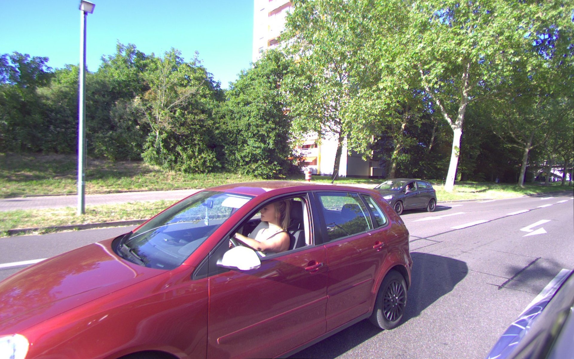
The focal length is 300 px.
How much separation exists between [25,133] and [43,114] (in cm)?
195

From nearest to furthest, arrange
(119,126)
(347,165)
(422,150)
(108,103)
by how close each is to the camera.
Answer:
(119,126) → (108,103) → (422,150) → (347,165)

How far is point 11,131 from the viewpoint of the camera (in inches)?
667

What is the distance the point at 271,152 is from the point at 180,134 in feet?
22.8

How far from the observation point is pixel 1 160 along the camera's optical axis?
1597cm

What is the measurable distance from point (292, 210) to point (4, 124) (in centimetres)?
2077

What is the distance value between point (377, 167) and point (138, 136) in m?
40.1

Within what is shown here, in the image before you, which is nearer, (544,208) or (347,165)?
(544,208)

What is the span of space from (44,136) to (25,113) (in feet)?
5.45

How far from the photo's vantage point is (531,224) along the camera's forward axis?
9779mm

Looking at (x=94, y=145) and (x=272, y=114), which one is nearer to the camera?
(x=94, y=145)

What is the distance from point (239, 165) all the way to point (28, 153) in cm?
1249

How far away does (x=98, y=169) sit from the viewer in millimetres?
16971

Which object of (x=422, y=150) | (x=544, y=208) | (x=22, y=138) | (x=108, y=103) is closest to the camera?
(x=544, y=208)

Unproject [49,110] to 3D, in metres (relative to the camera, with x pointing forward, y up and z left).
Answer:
(18.26, 3.90, 14.35)

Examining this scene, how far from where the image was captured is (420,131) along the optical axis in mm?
39817

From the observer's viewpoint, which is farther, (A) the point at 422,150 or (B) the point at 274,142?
(A) the point at 422,150

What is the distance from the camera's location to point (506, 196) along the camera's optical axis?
2338cm

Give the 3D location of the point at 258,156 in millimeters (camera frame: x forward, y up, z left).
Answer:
(22151, 1378, 1866)

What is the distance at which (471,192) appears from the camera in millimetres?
21975

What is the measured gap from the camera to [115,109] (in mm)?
21095

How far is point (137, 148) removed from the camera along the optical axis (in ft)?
63.7

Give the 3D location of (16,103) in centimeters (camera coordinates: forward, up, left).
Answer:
(1619, 382, 1456)
